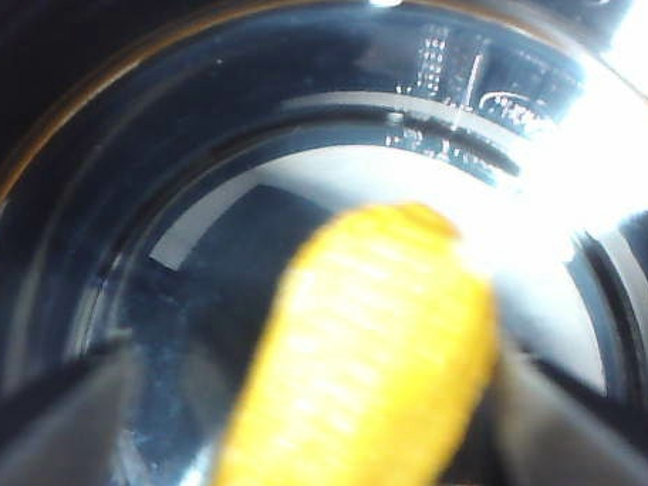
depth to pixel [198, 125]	165 mm.
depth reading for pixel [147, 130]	160 mm.
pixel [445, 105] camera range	159 mm.
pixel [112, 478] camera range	147 mm.
